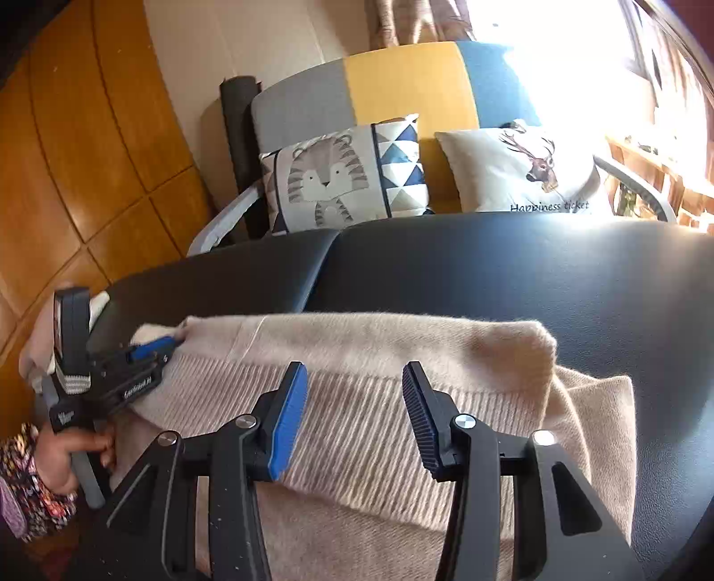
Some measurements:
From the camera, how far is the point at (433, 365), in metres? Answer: About 0.156 m
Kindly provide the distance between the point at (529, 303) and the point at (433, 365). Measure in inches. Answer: About 5.1 in
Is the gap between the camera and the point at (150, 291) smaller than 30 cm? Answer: Nope
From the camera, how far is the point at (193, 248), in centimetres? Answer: About 62.7 cm
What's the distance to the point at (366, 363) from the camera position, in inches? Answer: About 6.5 in
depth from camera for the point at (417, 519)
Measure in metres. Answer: About 0.095 m
